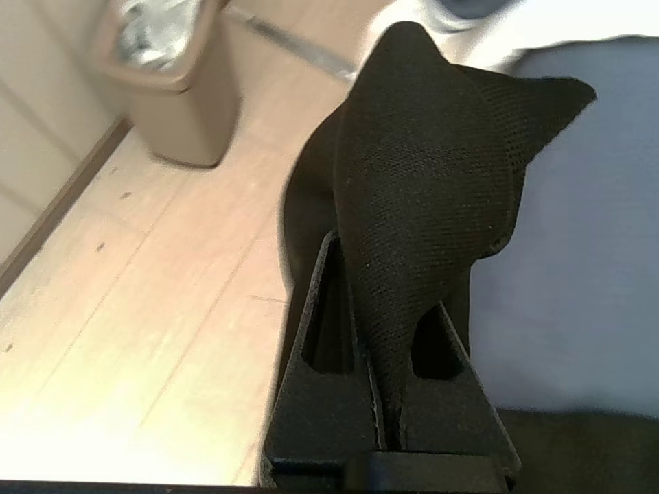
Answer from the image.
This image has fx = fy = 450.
Q1. depth from camera for point (268, 120)
A: 2205 millimetres
B: 1038 millimetres
C: 1513 millimetres
A1. B

Q2. depth from camera for point (95, 153)
A: 429 millimetres
B: 204 millimetres
C: 903 millimetres
D: 97 millimetres
A2. C

Q3. depth from camera for point (27, 223)
A: 400 millimetres
B: 827 millimetres
A3. B

Q4. depth from camera for point (130, 443)
A: 2942 millimetres
B: 774 millimetres
C: 1509 millimetres
D: 5736 millimetres
A4. B

Q5. depth from camera for point (629, 267)
A: 523 millimetres
B: 315 millimetres
A5. B

Q6. depth from camera for point (157, 82)
A: 736 millimetres
B: 1093 millimetres
A6. A

Q7. Measure the straight-line distance from point (268, 120) to point (27, 223).
A: 530 millimetres
B: 319 millimetres
C: 1462 millimetres
D: 880 millimetres
A7. A

